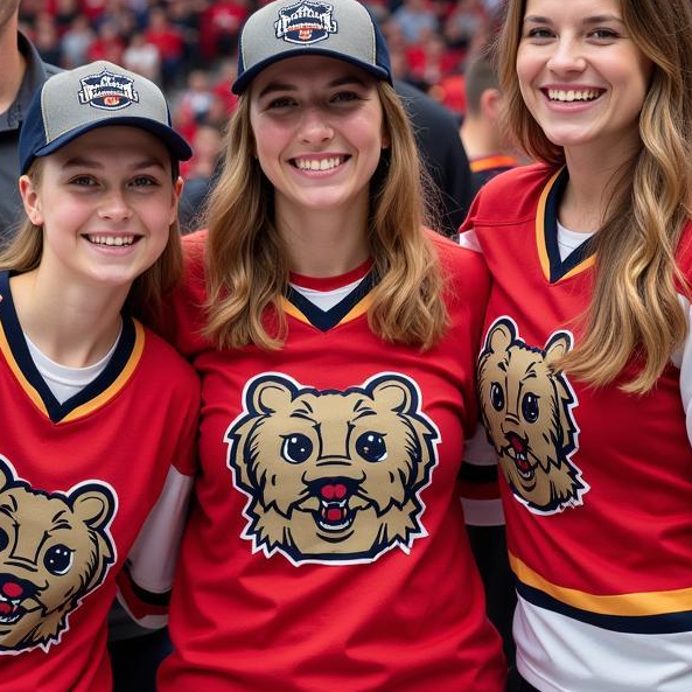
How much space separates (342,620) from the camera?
2.14m

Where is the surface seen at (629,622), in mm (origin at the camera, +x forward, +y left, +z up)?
(2103, -367, -357)

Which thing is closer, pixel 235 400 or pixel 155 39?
pixel 235 400

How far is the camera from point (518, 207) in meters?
2.32

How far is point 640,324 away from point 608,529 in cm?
28

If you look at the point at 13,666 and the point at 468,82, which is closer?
the point at 13,666

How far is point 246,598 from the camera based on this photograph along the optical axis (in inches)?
86.2

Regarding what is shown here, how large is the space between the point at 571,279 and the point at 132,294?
0.65 m

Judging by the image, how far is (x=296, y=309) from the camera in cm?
226

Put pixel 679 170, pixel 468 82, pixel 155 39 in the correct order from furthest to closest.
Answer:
pixel 155 39
pixel 468 82
pixel 679 170

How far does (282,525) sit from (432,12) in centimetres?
1473

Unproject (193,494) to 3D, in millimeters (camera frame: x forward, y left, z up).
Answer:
(2318, 221, -214)

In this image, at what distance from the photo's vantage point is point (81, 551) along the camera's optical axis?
7.13 feet

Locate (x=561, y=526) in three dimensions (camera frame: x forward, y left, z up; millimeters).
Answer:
(2152, -287, -240)

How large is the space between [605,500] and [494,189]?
53cm

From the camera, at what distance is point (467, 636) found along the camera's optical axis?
2.22m

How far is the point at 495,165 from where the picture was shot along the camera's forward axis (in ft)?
14.7

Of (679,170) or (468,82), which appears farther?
(468,82)

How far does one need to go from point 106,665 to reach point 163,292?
548 millimetres

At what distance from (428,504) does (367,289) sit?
1.03 ft

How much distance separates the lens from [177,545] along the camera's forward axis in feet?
7.69

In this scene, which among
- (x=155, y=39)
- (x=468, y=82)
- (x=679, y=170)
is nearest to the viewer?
(x=679, y=170)

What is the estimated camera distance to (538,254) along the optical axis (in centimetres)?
223
